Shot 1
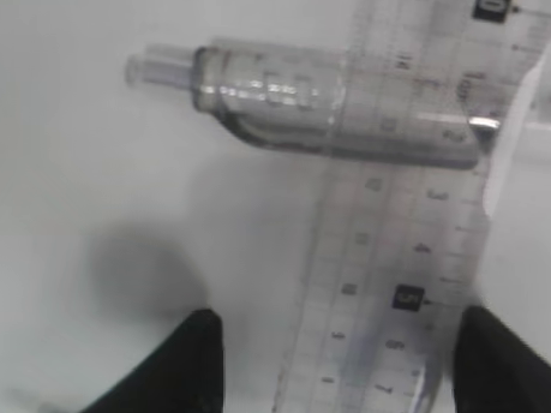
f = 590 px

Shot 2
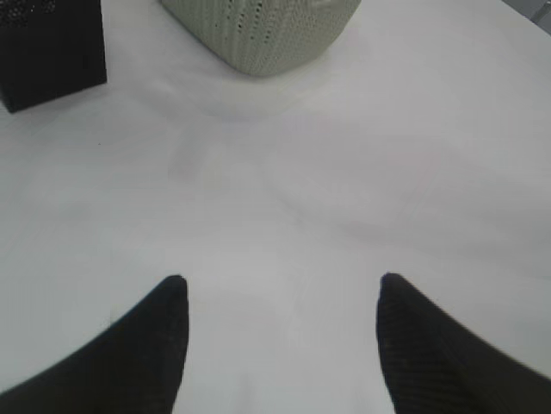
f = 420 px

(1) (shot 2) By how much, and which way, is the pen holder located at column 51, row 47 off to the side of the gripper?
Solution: Just about 14.7 centimeters left.
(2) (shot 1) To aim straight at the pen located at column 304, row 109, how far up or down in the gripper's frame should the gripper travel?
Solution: The pen located at column 304, row 109 is 5.2 centimeters up.
